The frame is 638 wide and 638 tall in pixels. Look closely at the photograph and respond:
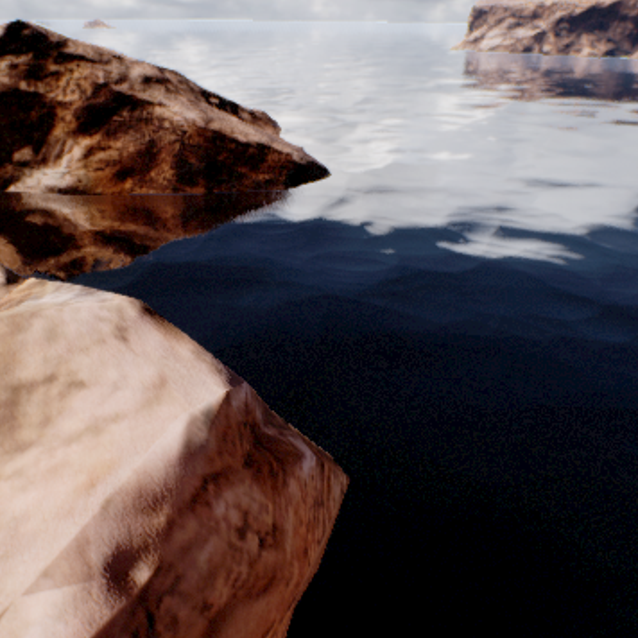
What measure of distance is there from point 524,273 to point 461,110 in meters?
47.3

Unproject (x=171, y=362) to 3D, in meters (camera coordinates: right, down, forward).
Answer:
(-1.40, 0.41, 5.28)

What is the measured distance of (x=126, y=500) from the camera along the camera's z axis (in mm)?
4322

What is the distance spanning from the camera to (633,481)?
15966 millimetres

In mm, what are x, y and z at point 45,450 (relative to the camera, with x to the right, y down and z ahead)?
(-2274, 1092, 4540)

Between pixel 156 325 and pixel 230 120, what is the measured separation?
120 feet

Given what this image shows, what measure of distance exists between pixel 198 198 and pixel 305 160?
8.09 meters

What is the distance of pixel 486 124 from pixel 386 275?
1620 inches

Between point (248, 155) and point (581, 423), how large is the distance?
1031 inches

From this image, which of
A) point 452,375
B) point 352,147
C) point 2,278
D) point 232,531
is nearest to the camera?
point 232,531

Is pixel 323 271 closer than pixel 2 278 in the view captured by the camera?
No

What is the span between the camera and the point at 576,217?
115ft

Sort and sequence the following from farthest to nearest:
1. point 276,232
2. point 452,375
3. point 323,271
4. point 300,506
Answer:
point 276,232 → point 323,271 → point 452,375 → point 300,506

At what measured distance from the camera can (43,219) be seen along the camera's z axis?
3012cm

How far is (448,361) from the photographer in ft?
66.8

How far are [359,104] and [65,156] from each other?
44050 millimetres

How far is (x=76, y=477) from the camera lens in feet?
14.3

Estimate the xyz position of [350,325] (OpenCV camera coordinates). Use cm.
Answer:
(109, 22, 2202)

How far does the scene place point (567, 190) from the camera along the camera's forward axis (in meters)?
40.1

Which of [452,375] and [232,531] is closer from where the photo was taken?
[232,531]

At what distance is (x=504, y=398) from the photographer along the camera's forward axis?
1869cm

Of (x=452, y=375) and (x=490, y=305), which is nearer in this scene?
(x=452, y=375)

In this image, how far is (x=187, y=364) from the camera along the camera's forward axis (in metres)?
5.36
